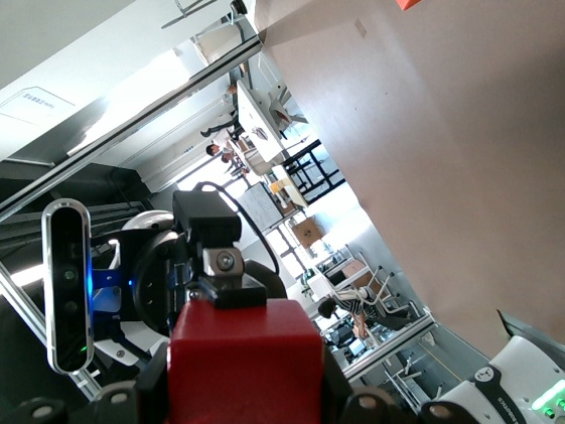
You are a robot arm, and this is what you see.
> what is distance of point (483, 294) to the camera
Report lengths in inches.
33 inches from the camera.
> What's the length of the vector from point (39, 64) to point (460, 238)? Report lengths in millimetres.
About 2530 millimetres apart.
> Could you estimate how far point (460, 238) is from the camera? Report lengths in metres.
Estimated at 0.78 metres.
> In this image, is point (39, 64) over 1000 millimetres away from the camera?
Yes
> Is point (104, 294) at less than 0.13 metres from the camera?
No
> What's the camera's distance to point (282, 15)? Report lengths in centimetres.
I'd say 98 centimetres.
